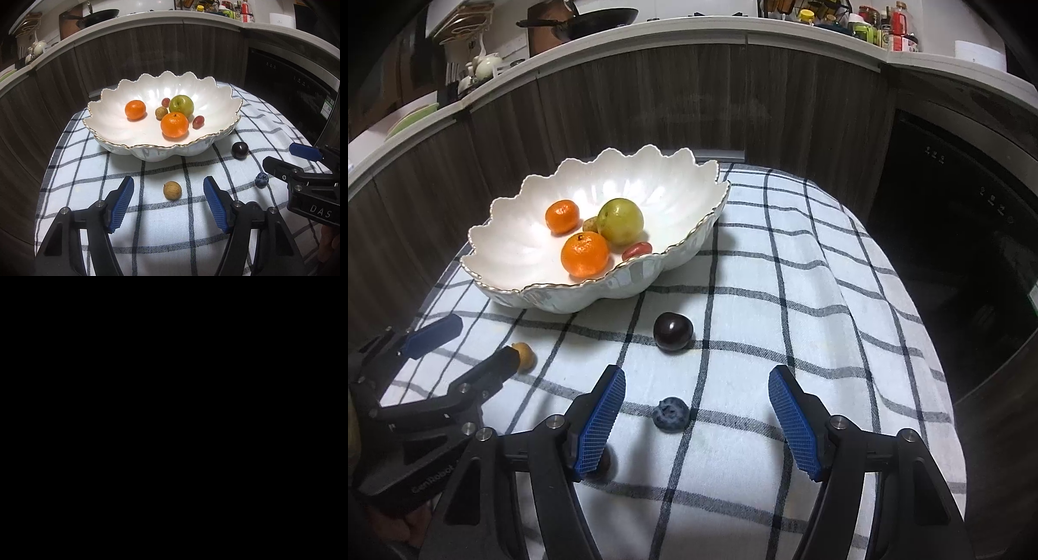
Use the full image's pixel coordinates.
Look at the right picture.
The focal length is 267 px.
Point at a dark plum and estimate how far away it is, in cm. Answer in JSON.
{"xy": [672, 331], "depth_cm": 17.9}
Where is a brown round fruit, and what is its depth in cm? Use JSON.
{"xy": [525, 353], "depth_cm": 17.1}
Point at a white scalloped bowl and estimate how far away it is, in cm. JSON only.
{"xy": [572, 297], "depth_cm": 16.2}
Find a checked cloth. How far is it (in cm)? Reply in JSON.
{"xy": [802, 266], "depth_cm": 23.6}
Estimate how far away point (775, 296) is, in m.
0.214
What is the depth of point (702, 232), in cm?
18.6
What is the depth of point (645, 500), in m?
0.116
